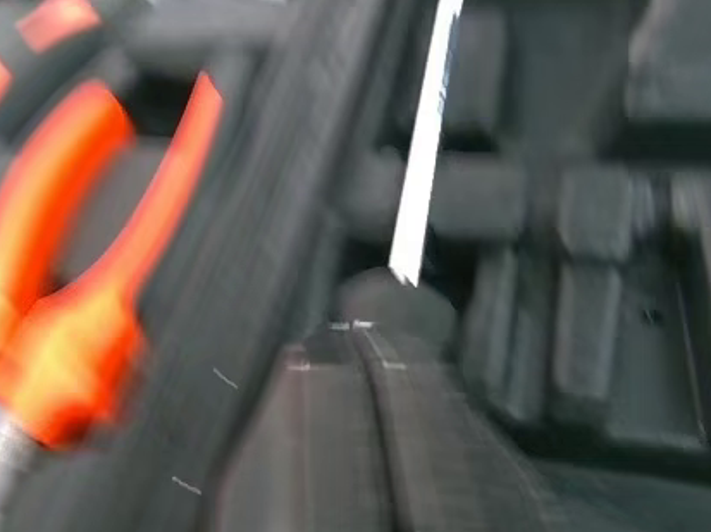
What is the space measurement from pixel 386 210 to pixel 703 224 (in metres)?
0.053

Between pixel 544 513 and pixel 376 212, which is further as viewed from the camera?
pixel 376 212

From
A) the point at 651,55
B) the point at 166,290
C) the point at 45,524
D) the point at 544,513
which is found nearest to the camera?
the point at 544,513

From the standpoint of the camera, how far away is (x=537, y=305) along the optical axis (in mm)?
116

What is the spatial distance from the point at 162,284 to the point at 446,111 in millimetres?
75

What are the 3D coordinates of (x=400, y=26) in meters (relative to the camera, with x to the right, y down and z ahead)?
(0.010, -0.057, 0.167)

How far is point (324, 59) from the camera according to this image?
15.4 cm

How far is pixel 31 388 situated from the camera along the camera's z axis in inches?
4.18

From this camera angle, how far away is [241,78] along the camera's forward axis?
0.157 m

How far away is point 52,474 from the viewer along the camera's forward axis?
98 mm

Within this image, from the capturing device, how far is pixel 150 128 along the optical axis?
0.170m

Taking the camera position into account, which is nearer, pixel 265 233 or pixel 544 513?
pixel 544 513

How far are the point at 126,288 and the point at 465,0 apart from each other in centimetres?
11.9

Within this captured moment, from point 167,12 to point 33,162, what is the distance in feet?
0.210

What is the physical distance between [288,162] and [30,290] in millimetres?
55

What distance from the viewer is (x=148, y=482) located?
0.093 m

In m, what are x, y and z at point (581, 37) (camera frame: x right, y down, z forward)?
(0.053, -0.054, 0.168)

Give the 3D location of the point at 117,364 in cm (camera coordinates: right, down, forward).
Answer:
(-4.0, 1.7, 11.2)

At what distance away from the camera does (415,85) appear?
0.161 metres

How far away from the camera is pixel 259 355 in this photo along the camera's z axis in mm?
107

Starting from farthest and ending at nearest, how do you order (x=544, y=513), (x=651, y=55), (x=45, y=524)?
(x=651, y=55) → (x=45, y=524) → (x=544, y=513)

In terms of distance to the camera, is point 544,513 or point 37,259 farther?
point 37,259
